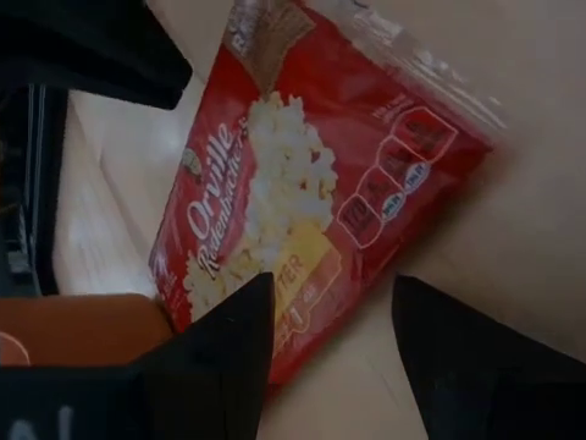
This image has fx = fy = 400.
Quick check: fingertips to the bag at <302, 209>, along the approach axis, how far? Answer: Roughly 1.8 cm
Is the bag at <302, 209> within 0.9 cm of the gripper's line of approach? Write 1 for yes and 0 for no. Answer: 0
